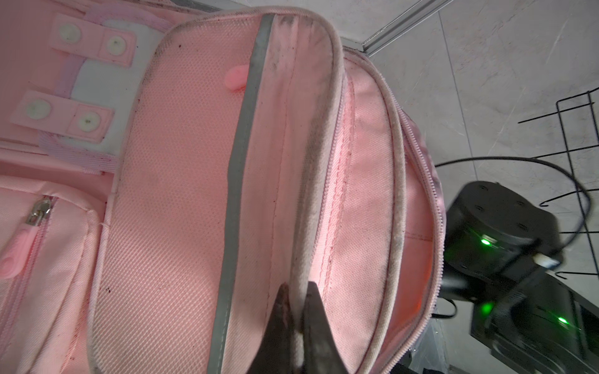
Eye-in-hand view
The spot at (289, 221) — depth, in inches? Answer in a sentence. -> From the lens, the spot at (289, 221) is about 4.0 inches away.
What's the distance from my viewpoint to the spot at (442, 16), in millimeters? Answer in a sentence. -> From the lens, the spot at (442, 16) is about 533 millimeters away.
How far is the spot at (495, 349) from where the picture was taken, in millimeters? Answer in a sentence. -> In this image, the depth of the spot at (495, 349) is roughly 177 millimeters.
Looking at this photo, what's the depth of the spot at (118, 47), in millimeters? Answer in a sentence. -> Relative to the camera, the spot at (118, 47) sits at a depth of 208 millimeters.
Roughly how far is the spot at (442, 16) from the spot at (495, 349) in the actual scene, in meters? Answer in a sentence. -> In the real scene, the spot at (442, 16) and the spot at (495, 349) are separated by 0.666 meters, point to point.
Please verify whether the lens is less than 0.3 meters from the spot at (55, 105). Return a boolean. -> True
